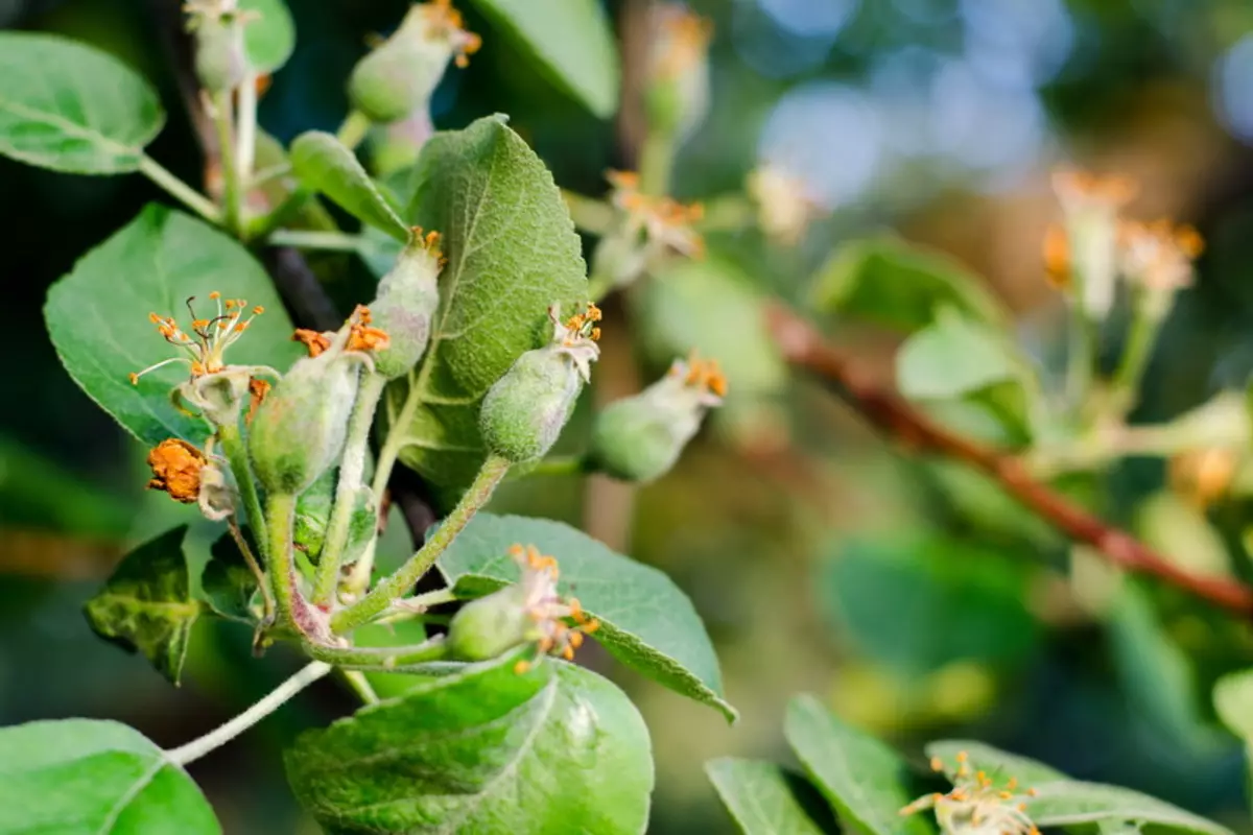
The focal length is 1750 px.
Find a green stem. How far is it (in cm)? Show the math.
Position in the image: (349, 484)
Endpoints: (321, 604), (374, 372)
Apparent span = √((374 − 321)² + (604 − 372)²) = 238 px
Physical span ≈ 2.3 cm
Distance = focal length × physical span / apparent span = 1750 × 2.3 / 238 = 16.9 cm
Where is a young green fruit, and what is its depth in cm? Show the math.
Position in the image: (311, 411)
Endpoints: (265, 491), (365, 311)
Apparent span = √((365 − 265)² + (491 − 311)²) = 206 px
Physical span ≈ 1.8 cm
Distance = focal length × physical span / apparent span = 1750 × 1.8 / 206 = 15.3 cm
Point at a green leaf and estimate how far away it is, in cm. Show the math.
Position in the image: (483, 286)
Endpoints: (446, 503), (502, 120)
Apparent span = √((502 − 446)² + (503 − 120)²) = 387 px
Physical span ≈ 3.7 cm
Distance = focal length × physical span / apparent span = 1750 × 3.7 / 387 = 16.7 cm
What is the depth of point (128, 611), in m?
0.18
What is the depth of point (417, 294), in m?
0.17
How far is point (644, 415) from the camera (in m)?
0.20
